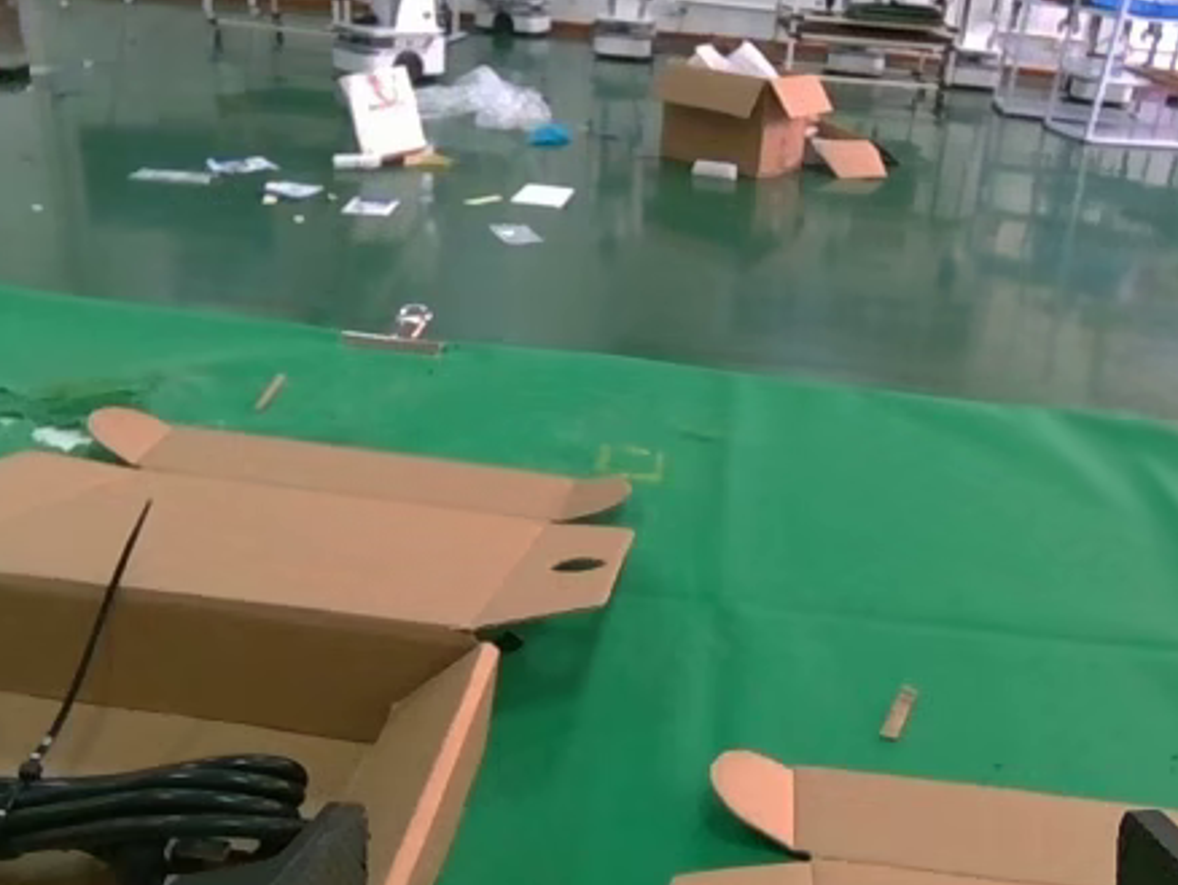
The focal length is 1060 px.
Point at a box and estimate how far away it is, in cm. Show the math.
Pixel: (738, 119)
Opposite edges: (662, 115), (804, 128)
Size in pixels = sqrt((804 - 662)^2 + (128 - 115)^2) = 143 px
Physical size: about 55.0 cm
Depth = focal length * physical size / size in pixels = 1060 * 55.0 / 143 = 407.7 cm
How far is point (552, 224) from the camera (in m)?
3.490
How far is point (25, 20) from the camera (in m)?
5.257
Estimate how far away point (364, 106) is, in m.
3.709
